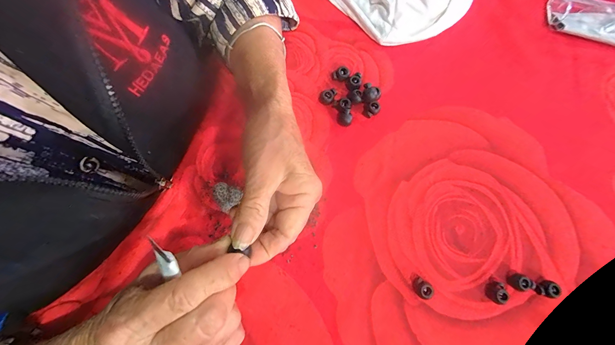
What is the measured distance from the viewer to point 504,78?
0.311 metres

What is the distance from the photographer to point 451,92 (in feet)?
1.018

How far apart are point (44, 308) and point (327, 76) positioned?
34.5 cm

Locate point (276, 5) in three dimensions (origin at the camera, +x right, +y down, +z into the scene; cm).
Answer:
(-2.9, -16.0, 26.5)

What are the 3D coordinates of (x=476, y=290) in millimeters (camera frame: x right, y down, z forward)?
(159, 112, 260)

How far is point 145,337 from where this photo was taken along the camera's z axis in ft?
0.487

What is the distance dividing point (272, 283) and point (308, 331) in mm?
52

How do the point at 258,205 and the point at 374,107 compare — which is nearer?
the point at 258,205

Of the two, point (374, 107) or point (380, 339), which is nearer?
point (380, 339)

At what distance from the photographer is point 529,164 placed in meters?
0.290

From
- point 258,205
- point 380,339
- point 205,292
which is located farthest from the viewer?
point 380,339

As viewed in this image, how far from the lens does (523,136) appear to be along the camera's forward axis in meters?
0.295

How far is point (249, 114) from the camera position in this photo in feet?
0.759

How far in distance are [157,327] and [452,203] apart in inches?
10.53

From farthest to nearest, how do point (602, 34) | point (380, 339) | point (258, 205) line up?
point (602, 34) > point (380, 339) > point (258, 205)

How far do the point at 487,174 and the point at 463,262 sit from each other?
95mm

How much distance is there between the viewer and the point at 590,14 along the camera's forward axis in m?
0.318

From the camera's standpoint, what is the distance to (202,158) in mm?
279

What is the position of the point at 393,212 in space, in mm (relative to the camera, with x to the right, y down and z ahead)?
(86, 40, 277)

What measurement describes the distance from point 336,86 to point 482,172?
7.06 inches

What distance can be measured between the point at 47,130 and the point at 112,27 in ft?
0.241

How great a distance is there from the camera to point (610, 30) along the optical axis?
31.6 centimetres

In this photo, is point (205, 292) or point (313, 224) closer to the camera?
point (205, 292)
